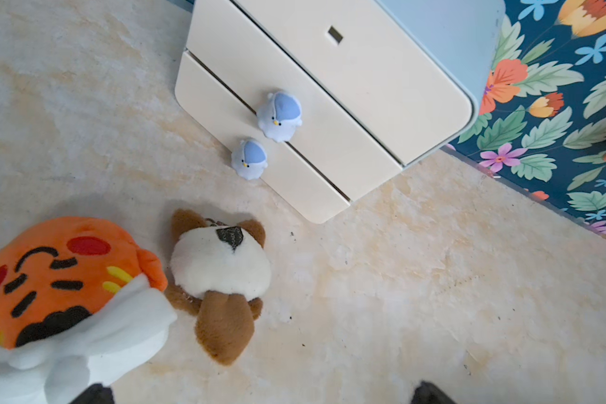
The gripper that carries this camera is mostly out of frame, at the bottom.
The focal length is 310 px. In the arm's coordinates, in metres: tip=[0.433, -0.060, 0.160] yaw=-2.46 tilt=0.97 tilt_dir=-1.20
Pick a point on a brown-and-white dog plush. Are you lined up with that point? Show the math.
Brown-and-white dog plush: pixel (218, 261)
Spot straight below the gripper: (180, 386)
Offset right in the image ≈ 0.010 m
Offset up in the image ≈ 0.072 m
Image right, in the arm's axes = (cos(yaw), sin(yaw)) = (cos(-2.46), sin(-2.46)) = (-0.777, -0.630)
Image up, in the arm's axes = (-sin(yaw), cos(yaw)) = (0.630, -0.777)
Move = offset right · image right + offset up · image up = 0.010 · (-0.777, -0.630) + 0.072 · (0.630, -0.777) = (0.038, -0.062) m
Target = tip + move = (0.433, -0.060) + (0.038, -0.062) = (0.471, -0.122) m
Length of the move = √(0.038² + (-0.062)²) = 0.073 m
Lined up (within 0.02 m)? 0.073 ≥ 0.02, so no
